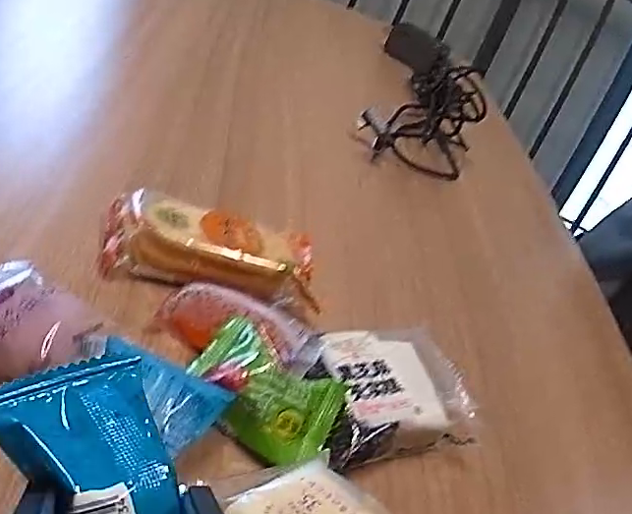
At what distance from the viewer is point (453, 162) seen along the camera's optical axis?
0.637 meters

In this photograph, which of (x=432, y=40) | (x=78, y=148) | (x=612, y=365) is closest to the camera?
(x=78, y=148)

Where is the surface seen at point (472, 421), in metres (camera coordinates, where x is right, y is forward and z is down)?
(0.073, 0.324, 0.072)

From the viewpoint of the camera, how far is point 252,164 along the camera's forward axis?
471 millimetres

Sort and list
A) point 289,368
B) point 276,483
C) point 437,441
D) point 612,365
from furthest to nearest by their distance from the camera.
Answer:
point 612,365 > point 437,441 > point 289,368 > point 276,483

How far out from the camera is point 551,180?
199.3cm

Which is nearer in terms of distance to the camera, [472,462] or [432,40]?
[472,462]

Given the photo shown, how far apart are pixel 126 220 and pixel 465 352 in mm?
198

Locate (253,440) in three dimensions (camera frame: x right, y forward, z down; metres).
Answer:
(-0.022, 0.268, 0.068)

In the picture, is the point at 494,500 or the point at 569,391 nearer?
the point at 494,500

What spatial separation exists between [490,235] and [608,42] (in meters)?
1.503

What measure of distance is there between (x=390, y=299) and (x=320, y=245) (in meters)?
0.051

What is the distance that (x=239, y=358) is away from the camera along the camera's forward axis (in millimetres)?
270

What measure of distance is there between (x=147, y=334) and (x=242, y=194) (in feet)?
0.501

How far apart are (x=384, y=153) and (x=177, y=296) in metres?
0.317

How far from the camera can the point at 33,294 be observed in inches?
9.93

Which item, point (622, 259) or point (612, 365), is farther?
point (622, 259)

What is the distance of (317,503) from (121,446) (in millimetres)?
97

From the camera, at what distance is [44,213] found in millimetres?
336

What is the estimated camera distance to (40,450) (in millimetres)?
133

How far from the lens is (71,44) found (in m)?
0.519

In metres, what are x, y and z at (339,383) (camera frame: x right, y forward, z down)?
(0.010, 0.287, 0.049)

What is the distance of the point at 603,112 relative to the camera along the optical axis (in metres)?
1.884
